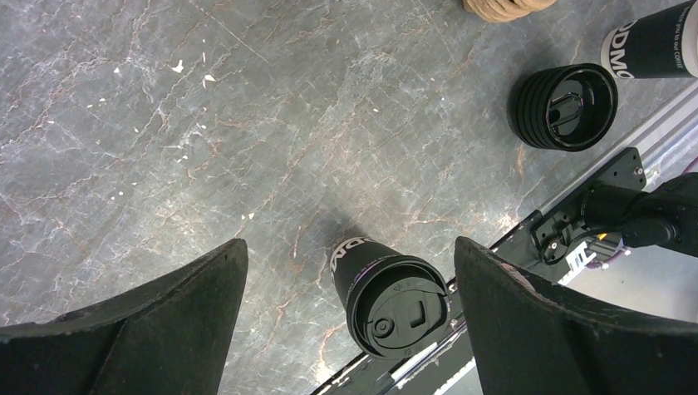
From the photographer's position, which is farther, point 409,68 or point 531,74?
point 531,74

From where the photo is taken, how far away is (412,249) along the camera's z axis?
414 millimetres

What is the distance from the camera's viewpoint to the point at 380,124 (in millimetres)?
373

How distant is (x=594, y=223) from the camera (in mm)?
458

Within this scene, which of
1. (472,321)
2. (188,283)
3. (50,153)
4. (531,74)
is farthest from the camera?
(531,74)

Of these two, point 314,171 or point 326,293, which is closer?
point 314,171

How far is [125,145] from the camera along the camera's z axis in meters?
0.304

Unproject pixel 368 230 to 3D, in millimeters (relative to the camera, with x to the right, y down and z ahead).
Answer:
(21, 36, 392)

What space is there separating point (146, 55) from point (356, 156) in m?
0.205

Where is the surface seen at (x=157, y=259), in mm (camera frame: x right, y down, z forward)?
(-175, 57, 329)

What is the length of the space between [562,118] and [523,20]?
0.401 feet

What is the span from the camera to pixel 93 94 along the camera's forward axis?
0.290m

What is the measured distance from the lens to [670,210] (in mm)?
364

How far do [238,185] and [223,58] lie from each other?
11.3cm

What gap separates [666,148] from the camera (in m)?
0.518

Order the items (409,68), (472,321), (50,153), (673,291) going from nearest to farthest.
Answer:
1. (472,321)
2. (50,153)
3. (409,68)
4. (673,291)

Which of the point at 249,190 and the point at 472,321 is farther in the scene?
the point at 249,190

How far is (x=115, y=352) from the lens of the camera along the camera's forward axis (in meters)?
0.066

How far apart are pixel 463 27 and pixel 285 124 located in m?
0.218

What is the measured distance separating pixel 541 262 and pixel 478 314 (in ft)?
1.388

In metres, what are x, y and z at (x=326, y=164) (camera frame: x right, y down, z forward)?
(-0.022, -0.033, 0.363)

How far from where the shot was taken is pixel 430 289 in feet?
0.920

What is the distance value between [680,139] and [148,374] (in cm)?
71.0
